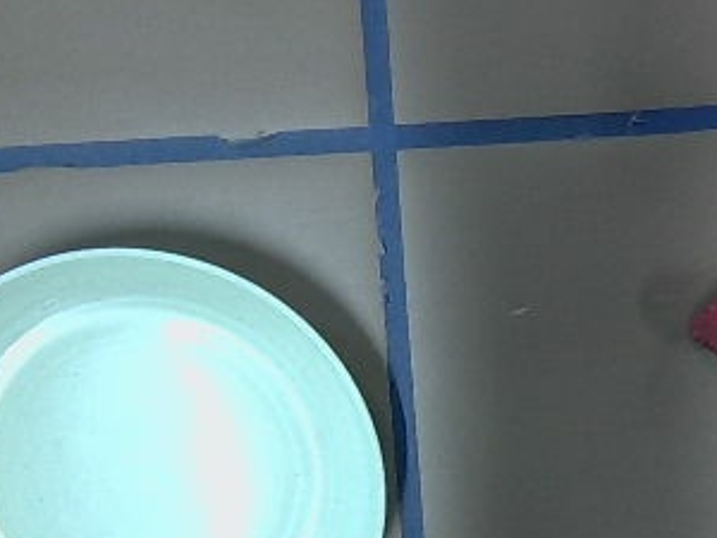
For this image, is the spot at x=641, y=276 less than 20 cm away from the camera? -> No
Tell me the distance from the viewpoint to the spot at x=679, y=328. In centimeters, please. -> Approximately 45.3 cm
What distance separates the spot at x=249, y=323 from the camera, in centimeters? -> Approximately 45.7 cm
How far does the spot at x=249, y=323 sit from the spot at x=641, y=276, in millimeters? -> Approximately 160 mm
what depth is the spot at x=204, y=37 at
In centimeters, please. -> Approximately 45.1 cm
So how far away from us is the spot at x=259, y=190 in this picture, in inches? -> Approximately 18.1 in
